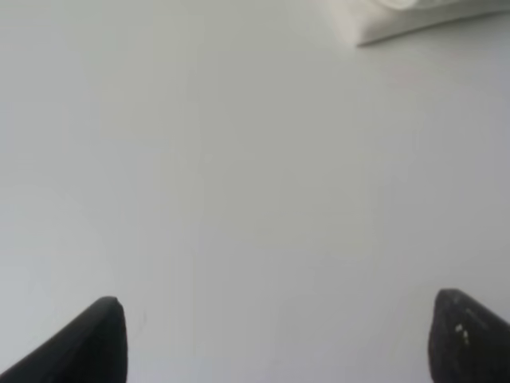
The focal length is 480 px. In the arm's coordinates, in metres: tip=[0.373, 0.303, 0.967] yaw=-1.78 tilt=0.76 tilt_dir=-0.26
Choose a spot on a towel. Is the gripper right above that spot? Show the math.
Towel: pixel (365, 21)
Spot straight below the gripper: (249, 353)
Gap right in the image ≈ 0.098 m
Gap up in the image ≈ 0.263 m
Image right, in the arm's axes = (cos(yaw), sin(yaw)) = (cos(-1.78), sin(-1.78)) = (-0.208, -0.978)
Image up, in the arm's axes = (-sin(yaw), cos(yaw)) = (0.978, -0.208)
Move = gap right × image right + gap up × image up = 0.098 × (-0.208, -0.978) + 0.263 × (0.978, -0.208) = (0.237, -0.151) m
Goal = tip + move = (0.373, 0.303) + (0.237, -0.151) = (0.610, 0.152) m
Distance to move = √(0.237² + (-0.151)²) = 0.281 m
Lined up (within 0.02 m)? 0.281 ≥ 0.02, so no
